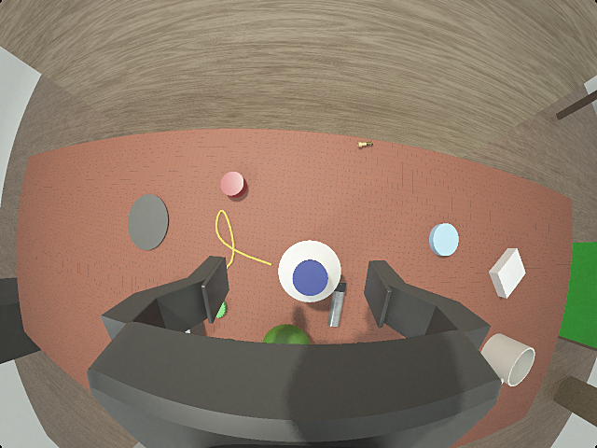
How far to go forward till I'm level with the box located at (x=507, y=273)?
5 inches.
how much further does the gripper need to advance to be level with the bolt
9 inches.
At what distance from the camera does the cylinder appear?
13 inches.
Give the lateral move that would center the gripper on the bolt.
4 inches right.
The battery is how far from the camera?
12 inches.
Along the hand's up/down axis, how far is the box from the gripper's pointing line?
4 inches down.
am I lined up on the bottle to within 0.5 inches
No.
